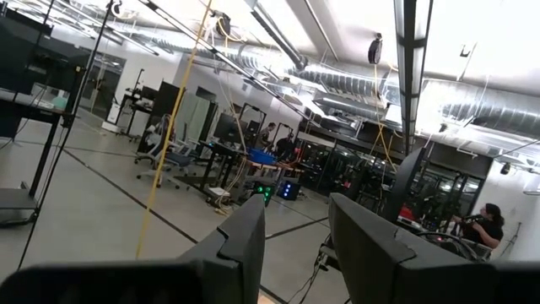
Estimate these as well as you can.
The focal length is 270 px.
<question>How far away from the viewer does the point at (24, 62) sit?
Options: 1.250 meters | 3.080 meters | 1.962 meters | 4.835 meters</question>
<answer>1.962 meters</answer>
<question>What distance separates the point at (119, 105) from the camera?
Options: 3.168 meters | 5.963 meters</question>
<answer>5.963 meters</answer>
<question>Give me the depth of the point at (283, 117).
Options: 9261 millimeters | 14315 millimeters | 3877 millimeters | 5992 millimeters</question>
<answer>5992 millimeters</answer>
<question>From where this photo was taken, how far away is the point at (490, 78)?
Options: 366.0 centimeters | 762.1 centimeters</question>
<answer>366.0 centimeters</answer>
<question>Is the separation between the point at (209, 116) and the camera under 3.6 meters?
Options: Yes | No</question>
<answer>No</answer>
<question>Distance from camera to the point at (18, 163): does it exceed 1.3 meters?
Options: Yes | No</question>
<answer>Yes</answer>
